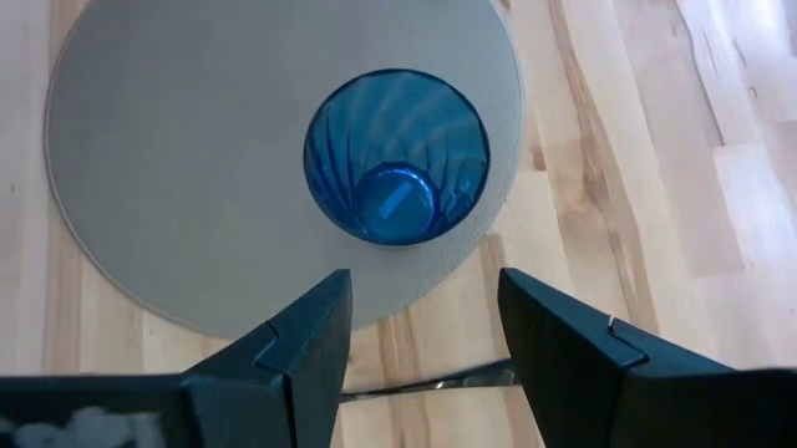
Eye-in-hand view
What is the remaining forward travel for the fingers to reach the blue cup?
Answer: About 19.5 cm
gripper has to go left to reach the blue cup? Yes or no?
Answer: Yes
